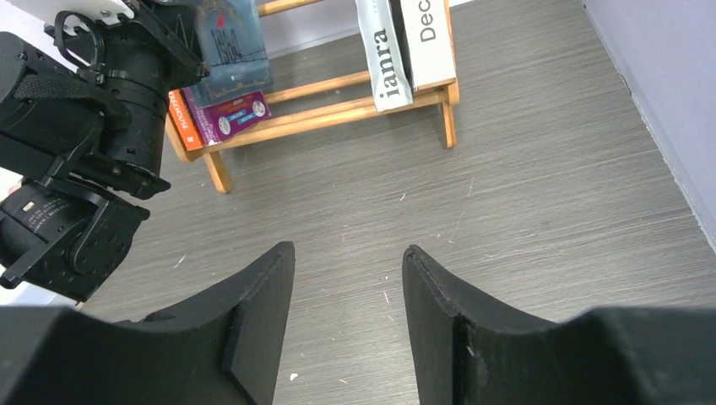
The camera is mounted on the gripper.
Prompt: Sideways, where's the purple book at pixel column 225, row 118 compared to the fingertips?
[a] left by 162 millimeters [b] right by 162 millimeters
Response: a

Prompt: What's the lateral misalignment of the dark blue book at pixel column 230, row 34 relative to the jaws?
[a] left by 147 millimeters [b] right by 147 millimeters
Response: a

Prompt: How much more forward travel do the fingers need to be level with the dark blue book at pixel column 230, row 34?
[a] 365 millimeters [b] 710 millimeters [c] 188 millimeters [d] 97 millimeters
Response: a

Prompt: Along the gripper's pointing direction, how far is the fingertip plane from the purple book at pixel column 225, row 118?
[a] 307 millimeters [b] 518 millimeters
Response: a

